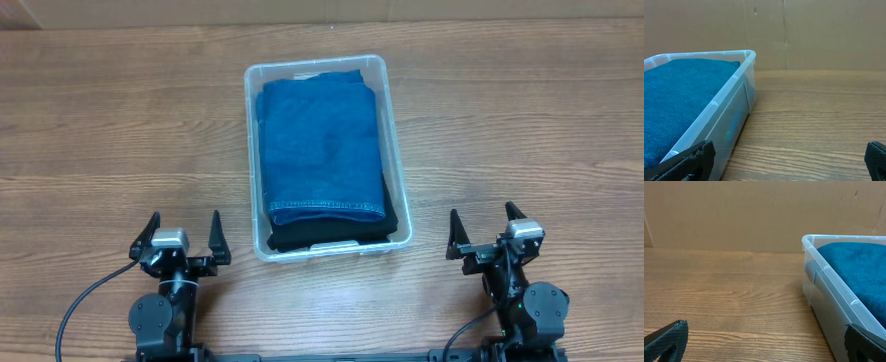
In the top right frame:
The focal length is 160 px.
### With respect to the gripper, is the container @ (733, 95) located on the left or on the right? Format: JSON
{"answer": "left"}

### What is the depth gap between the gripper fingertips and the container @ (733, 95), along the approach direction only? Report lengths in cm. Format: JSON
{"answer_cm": 18.3}

